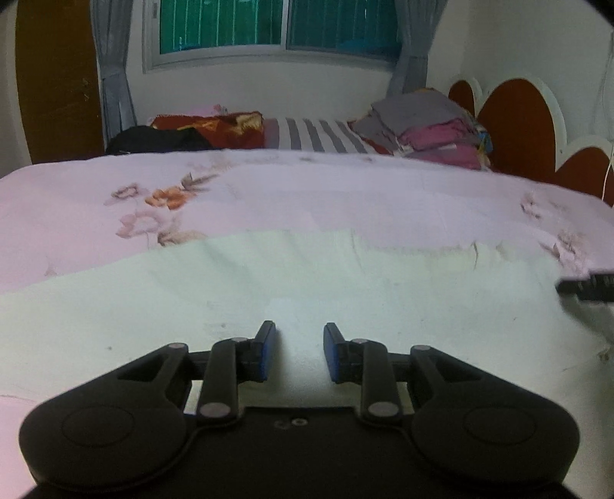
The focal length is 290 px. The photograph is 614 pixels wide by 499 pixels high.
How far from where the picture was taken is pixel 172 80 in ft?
4.59

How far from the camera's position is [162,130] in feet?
3.00

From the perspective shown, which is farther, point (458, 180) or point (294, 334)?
point (458, 180)

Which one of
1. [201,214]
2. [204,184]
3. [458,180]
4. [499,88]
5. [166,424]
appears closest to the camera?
[166,424]

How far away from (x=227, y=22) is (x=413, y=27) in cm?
114.7

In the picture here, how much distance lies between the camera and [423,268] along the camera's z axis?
0.775 feet

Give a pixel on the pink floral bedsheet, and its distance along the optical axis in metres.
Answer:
(307, 192), 0.319 metres

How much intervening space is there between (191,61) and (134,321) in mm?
1813

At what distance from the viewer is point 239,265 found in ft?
0.73

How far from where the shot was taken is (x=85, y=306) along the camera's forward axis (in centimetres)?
17.6

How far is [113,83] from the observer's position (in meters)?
1.21

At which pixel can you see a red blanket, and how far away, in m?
[211, 124], 1.156 m

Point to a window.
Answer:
(276, 27)

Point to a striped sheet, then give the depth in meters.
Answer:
(315, 134), 1.403 meters

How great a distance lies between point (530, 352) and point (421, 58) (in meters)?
1.93

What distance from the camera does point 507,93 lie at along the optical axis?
1006 millimetres

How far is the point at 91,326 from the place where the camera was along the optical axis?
164 mm

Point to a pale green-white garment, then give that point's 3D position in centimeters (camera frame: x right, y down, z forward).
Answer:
(268, 283), at (-2.2, 1.8, 21.0)

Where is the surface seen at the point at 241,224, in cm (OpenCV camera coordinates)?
(-5.3, -3.2, 26.3)

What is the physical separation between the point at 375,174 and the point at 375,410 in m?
0.36

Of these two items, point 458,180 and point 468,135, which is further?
point 468,135

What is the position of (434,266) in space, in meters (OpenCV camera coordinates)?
(0.122, 0.007, 0.238)
